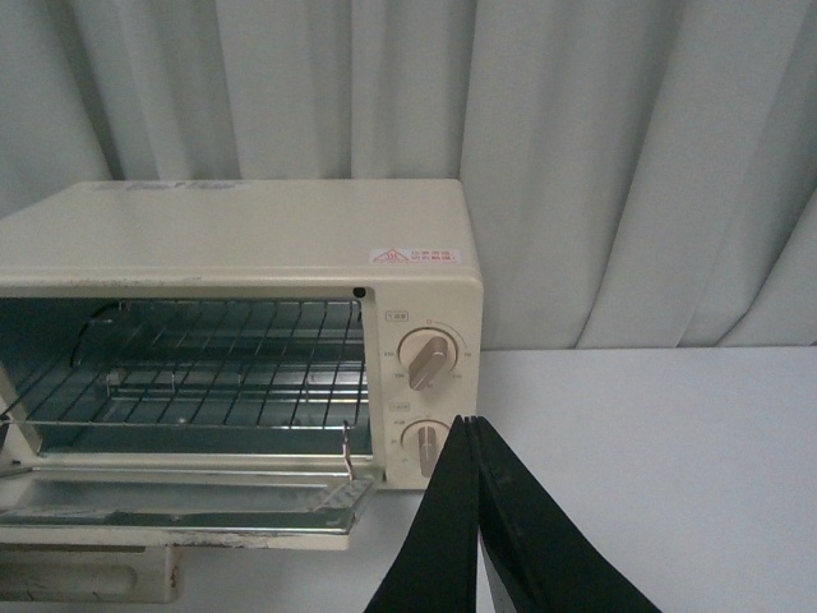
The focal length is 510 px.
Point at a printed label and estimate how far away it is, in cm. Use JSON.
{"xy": [381, 256], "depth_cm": 31.5}
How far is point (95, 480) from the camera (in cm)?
38.0
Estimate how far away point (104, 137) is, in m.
0.46
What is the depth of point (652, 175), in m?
0.44
